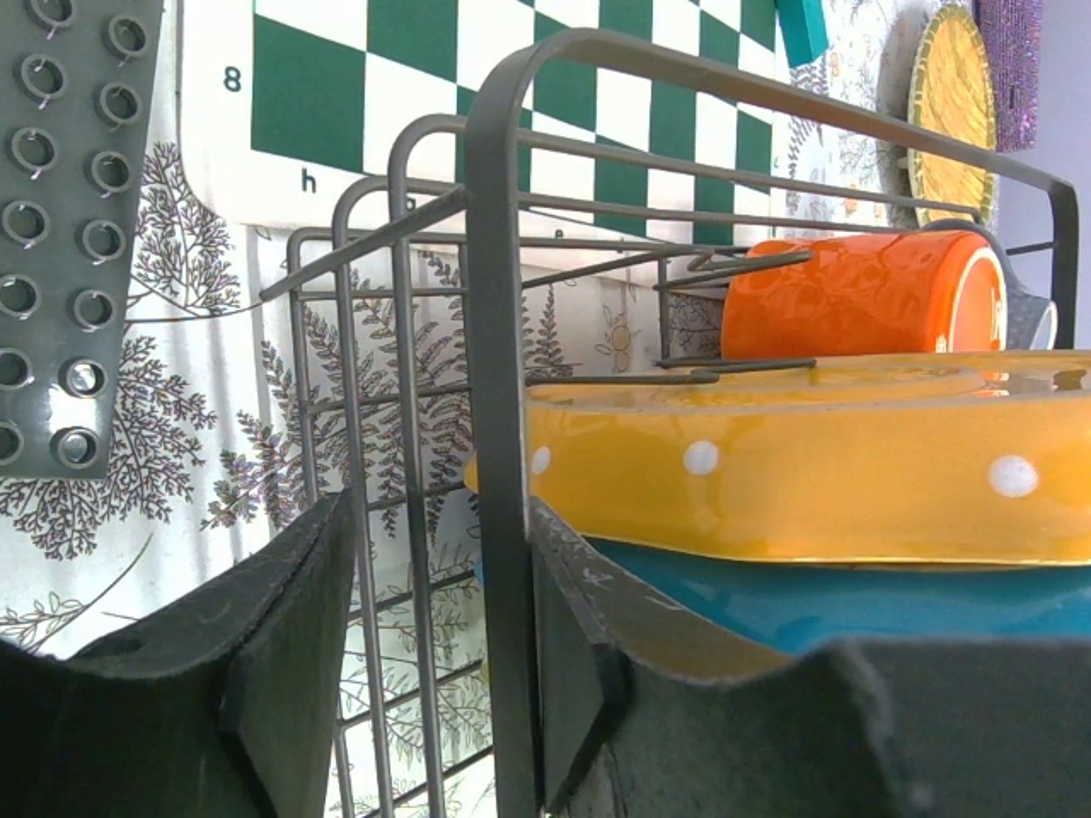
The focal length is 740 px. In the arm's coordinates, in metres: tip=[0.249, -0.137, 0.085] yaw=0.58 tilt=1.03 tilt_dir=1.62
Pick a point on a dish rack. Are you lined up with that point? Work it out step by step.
Dish rack: at (498, 341)
Going straight down, the gripper lands at: (257, 474)
Error right in the picture ≈ -0.011 m, after correcting for the viewing angle (in raw pixels, the point is right of the landing spot)
Error up in the picture ≈ 0.031 m
Picture right, in the arm's axes = (cos(yaw), sin(yaw)) = (cos(0.58), sin(0.58)) = (0.836, 0.548)
Picture up, in the arm's axes = (-sin(yaw), cos(yaw)) = (-0.548, 0.836)
Move = error right × picture right + error up × picture up = -0.011 × (0.836, 0.548) + 0.031 × (-0.548, 0.836) = (-0.026, 0.020) m
Goal = tip + move = (0.249, -0.137) + (-0.026, 0.020) = (0.223, -0.117) m
Length of the move = √((-0.026)² + 0.020²) = 0.033 m
Lined up (within 0.02 m)? 0.033 ≥ 0.02, so no
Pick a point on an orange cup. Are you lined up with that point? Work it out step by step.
Orange cup: at (848, 290)
Going straight down, the gripper lands at: (257, 474)
Error right in the picture ≈ 0.218 m
Error up in the picture ≈ 0.064 m
Picture right, in the arm's axes = (cos(yaw), sin(yaw)) = (cos(0.58), sin(0.58)) = (0.836, 0.548)
Picture up, in the arm's axes = (-sin(yaw), cos(yaw)) = (-0.548, 0.836)
Move = error right × picture right + error up × picture up = 0.218 × (0.836, 0.548) + 0.064 × (-0.548, 0.836) = (0.147, 0.173) m
Goal = tip + move = (0.249, -0.137) + (0.147, 0.173) = (0.396, 0.036) m
Length of the move = √(0.147² + 0.173²) = 0.227 m
Lined up (within 0.02 m)? 0.227 ≥ 0.02, so no
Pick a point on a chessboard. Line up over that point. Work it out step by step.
Chessboard: at (430, 69)
Going straight down, the gripper lands at: (257, 474)
Error right in the picture ≈ 0.059 m
Error up in the picture ≈ 0.129 m
Picture right, in the arm's axes = (cos(yaw), sin(yaw)) = (cos(0.58), sin(0.58)) = (0.836, 0.548)
Picture up, in the arm's axes = (-sin(yaw), cos(yaw)) = (-0.548, 0.836)
Move = error right × picture right + error up × picture up = 0.059 × (0.836, 0.548) + 0.129 × (-0.548, 0.836) = (-0.021, 0.140) m
Goal = tip + move = (0.249, -0.137) + (-0.021, 0.140) = (0.228, 0.003) m
Length of the move = √((-0.021)² + 0.140²) = 0.142 m
Lined up before the move (within 0.02 m)? 0.142 ≥ 0.02, so no
